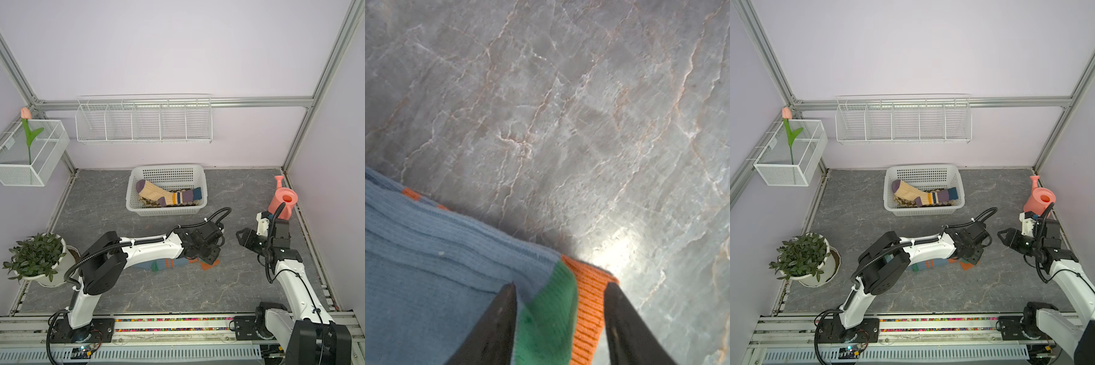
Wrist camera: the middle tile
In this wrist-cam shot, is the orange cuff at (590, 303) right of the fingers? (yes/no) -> Yes
